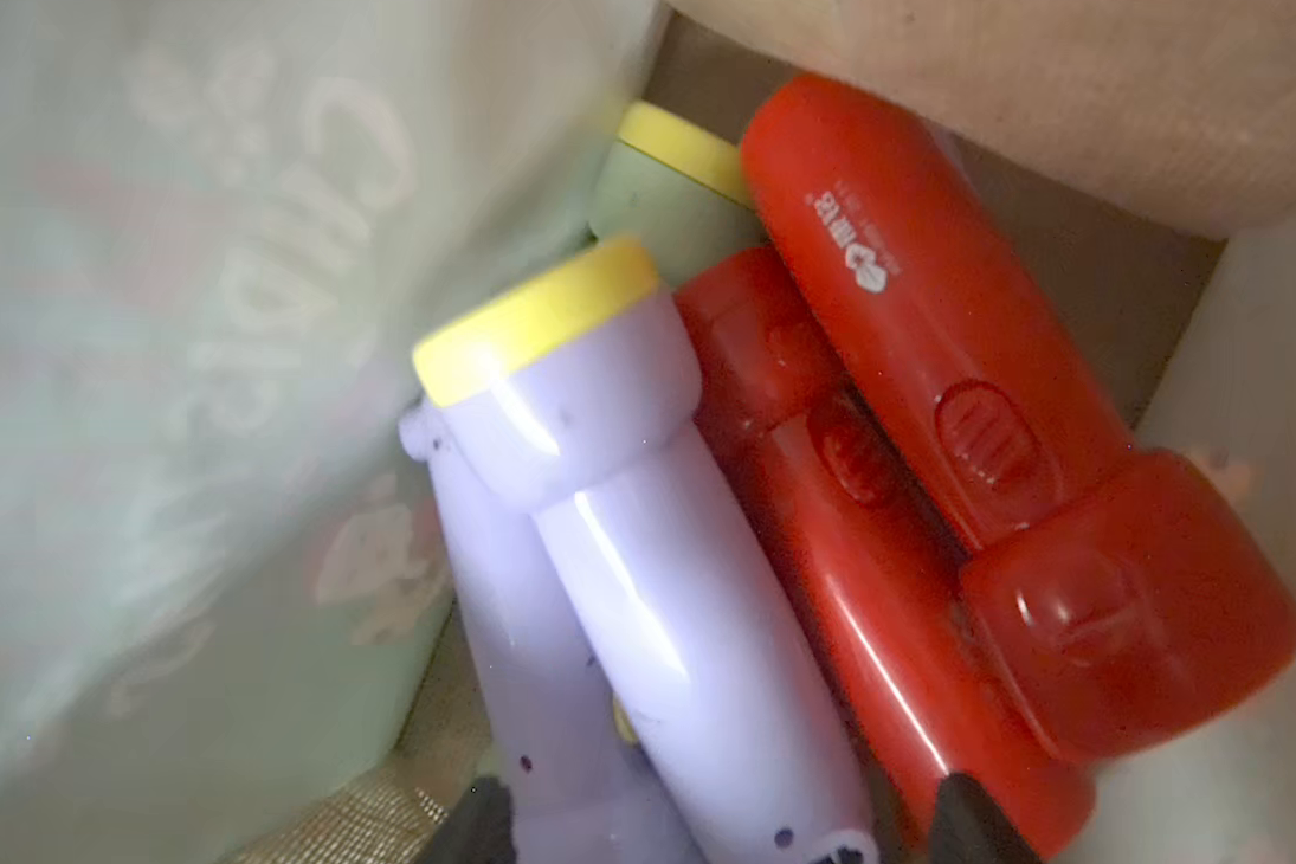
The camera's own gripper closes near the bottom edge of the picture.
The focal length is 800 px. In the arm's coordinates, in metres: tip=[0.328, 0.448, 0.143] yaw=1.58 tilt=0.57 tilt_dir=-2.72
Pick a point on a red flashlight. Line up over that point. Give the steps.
Red flashlight: pixel (1129, 604)
Going straight down, the gripper lands at: (793, 694)
Gap right in the image ≈ 0.052 m
Gap up in the image ≈ 0.020 m
Image right, in the arm's axes = (cos(yaw), sin(yaw)) = (cos(1.58), sin(1.58)) = (-0.009, 1.000)
Image up, in the arm's axes = (-sin(yaw), cos(yaw)) = (-1.000, -0.009)
Move = gap right × image right + gap up × image up = 0.052 × (-0.009, 1.000) + 0.020 × (-1.000, -0.009) = (-0.020, 0.052) m
Goal = tip + move = (0.328, 0.448) + (-0.020, 0.052) = (0.308, 0.500) m
Distance to move = √((-0.020)² + 0.052²) = 0.056 m
Lined up before the move (within 0.02 m)? 0.056 ≥ 0.02, so no
